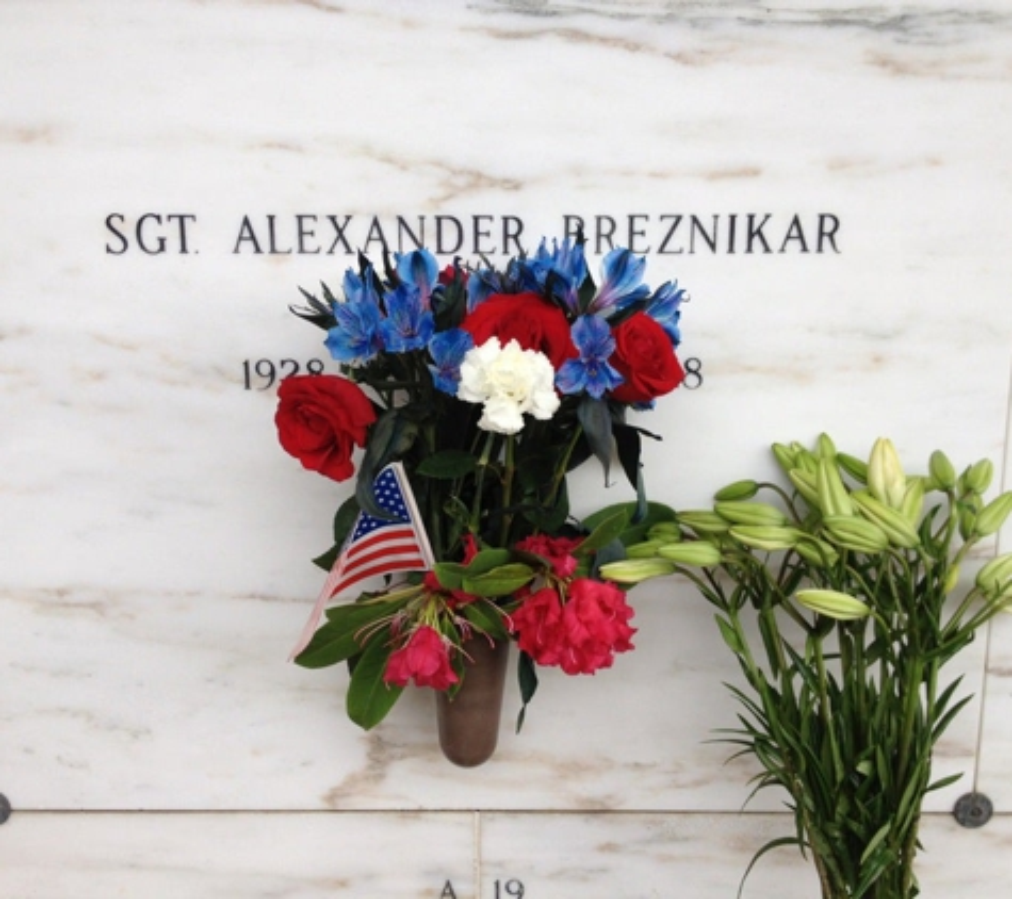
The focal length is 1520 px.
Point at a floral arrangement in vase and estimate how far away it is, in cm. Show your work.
Pixel: (476, 465)
Opposite edges: (373, 725), (544, 243)
Size in the image = √((544 − 373)² + (725 − 243)²) = 511 px
Physical size ≈ 37.3 cm
Distance = focal length × physical size ÷ size in the image = 1520 × 37.3 ÷ 511 = 111.0 cm
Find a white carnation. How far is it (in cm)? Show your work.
Pixel: (508, 384)
Opposite edges: (463, 363), (557, 407)
Size in the image = √((557 − 463)² + (407 − 363)²) = 104 px
Physical size ≈ 7.2 cm
Distance = focal length × physical size ÷ size in the image = 1520 × 7.2 ÷ 104 = 105.2 cm
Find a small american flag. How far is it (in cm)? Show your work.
Pixel: (376, 544)
Opposite edges: (292, 657), (412, 495)
Size in the image = √((412 − 292)² + (657 − 495)²) = 202 px
Physical size ≈ 15.0 cm
Distance = focal length × physical size ÷ size in the image = 1520 × 15.0 ÷ 202 = 112.9 cm
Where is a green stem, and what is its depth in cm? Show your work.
Pixel: (508, 488)
Opposite edges: (506, 544), (510, 435)
Size in the image = √((510 − 506)² + (544 − 435)²) = 109 px
Physical size ≈ 8.1 cm
Distance = focal length × physical size ÷ size in the image = 1520 × 8.1 ÷ 109 = 113.0 cm
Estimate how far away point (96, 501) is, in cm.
125.8
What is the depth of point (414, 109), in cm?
118.5
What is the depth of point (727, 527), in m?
1.190
